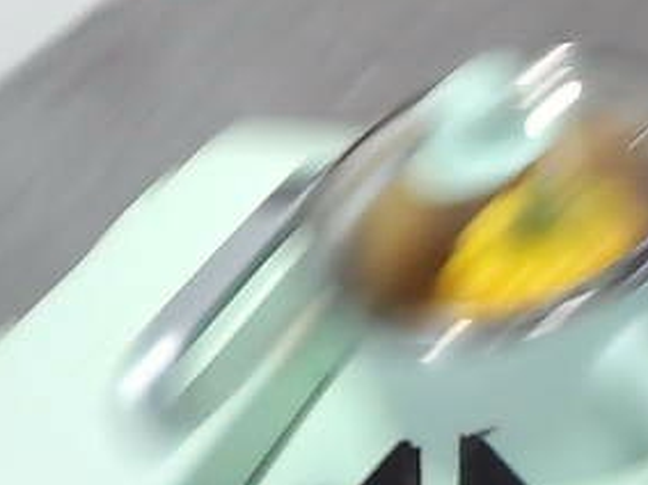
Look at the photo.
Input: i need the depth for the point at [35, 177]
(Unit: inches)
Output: 33.5 in
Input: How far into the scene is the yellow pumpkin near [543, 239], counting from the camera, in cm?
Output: 41.1 cm
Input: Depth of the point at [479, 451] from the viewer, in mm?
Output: 116 mm
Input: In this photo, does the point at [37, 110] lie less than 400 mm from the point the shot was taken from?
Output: nope
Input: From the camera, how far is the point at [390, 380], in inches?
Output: 14.7 in
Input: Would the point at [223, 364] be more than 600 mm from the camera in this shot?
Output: nope
